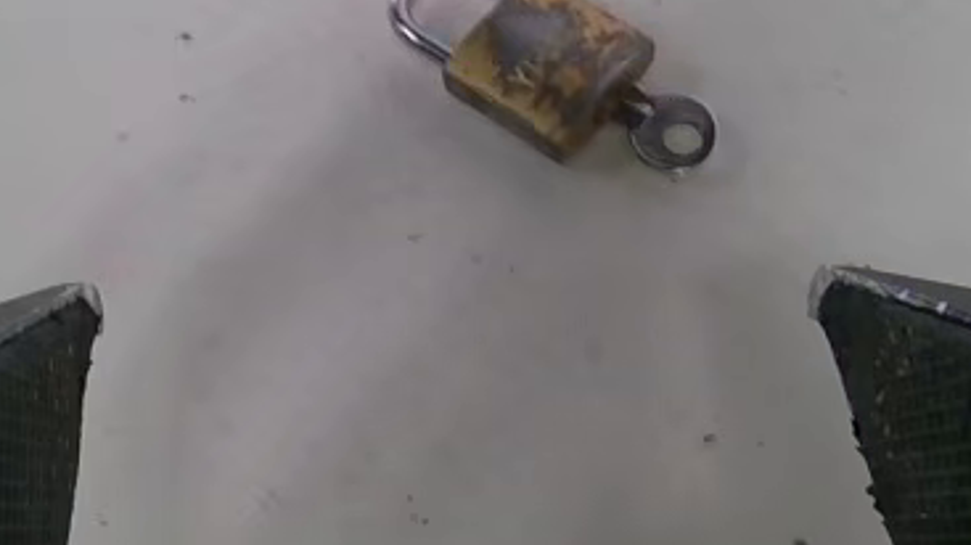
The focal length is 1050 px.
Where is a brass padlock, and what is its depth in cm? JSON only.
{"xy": [551, 62], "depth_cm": 14.6}
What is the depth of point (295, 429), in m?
0.139
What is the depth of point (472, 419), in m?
0.135
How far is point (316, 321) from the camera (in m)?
0.146
